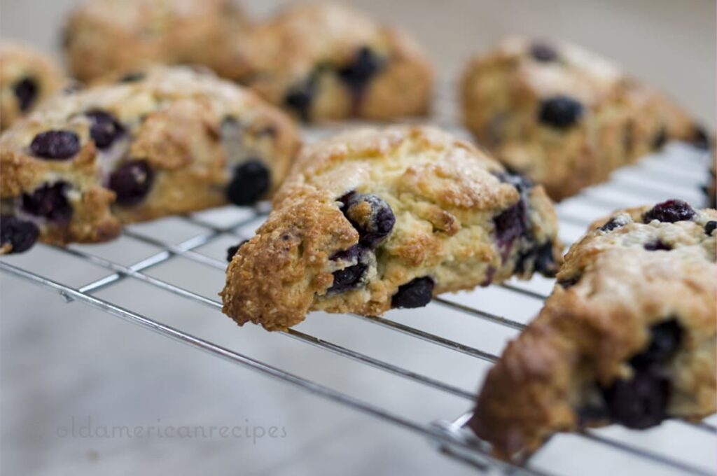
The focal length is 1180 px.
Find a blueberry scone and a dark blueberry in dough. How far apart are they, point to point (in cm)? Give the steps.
Blueberry scone: at (388, 229), depth ≈ 28.7 cm
Dark blueberry in dough: at (638, 399), depth ≈ 24.4 cm
Offset across the image ≈ 6.2 cm
Depth offset = 28.7 - 24.4 = 4.3 cm
Total distance = √(offset across the image² + depth offset²) = √(6.2² + 4.3²) = 7.5 cm
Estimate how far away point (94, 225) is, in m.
0.329
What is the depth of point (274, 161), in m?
0.369
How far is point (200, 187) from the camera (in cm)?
35.5
